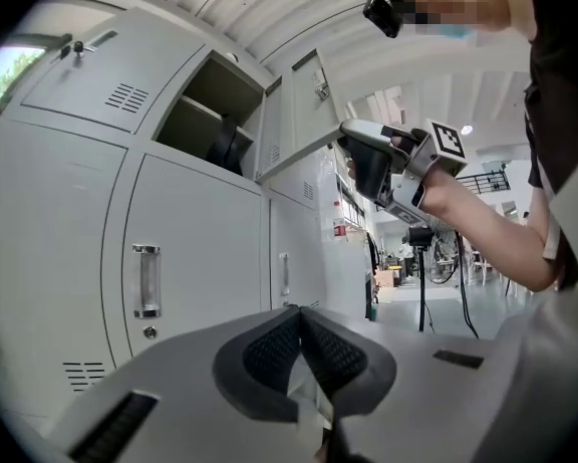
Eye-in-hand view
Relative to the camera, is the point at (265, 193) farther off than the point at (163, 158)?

yep

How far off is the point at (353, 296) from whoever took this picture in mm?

751 millimeters

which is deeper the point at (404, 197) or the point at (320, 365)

the point at (404, 197)

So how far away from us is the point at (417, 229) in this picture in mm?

974 millimeters

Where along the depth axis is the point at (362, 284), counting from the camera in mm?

899 millimeters

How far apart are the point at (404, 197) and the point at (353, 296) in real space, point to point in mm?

739 millimeters

